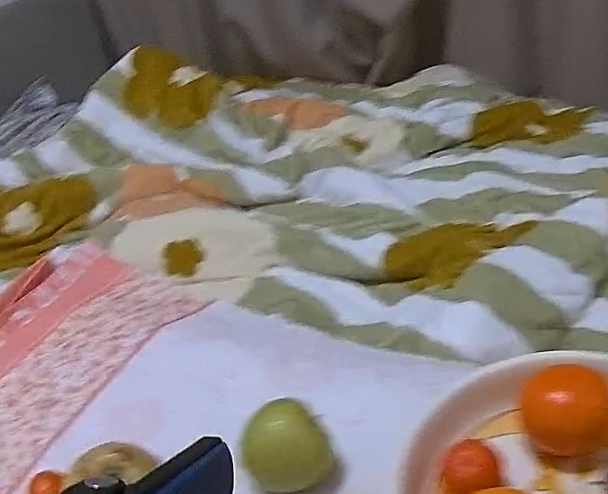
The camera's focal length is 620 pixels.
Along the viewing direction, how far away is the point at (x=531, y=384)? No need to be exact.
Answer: 34 centimeters
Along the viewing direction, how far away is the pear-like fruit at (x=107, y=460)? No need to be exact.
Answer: 33 centimeters
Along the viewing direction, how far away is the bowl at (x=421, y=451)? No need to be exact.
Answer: 34 centimeters
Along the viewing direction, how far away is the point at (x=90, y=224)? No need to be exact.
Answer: 113 centimeters
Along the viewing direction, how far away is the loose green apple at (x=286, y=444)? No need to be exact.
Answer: 34 centimeters
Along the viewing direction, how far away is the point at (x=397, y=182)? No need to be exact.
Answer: 104 centimeters
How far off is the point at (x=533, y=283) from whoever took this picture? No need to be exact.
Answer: 72 centimeters
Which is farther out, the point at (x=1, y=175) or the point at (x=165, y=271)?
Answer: the point at (x=1, y=175)
